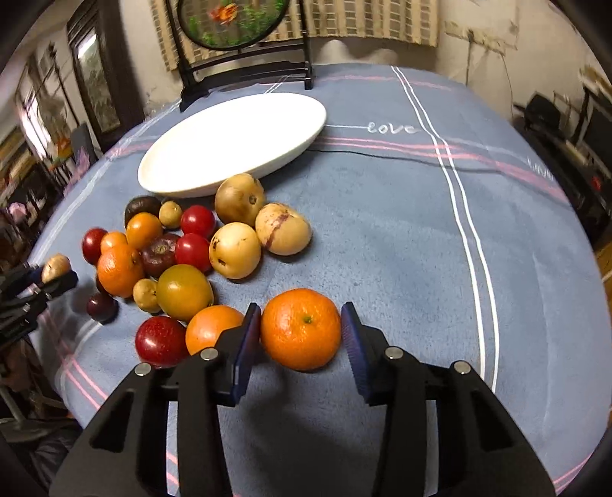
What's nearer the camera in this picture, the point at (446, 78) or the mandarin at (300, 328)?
mandarin at (300, 328)
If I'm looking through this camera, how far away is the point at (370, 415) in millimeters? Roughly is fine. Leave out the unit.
99
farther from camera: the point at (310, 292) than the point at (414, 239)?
No
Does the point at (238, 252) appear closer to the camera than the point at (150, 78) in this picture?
Yes
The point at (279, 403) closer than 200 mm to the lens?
Yes
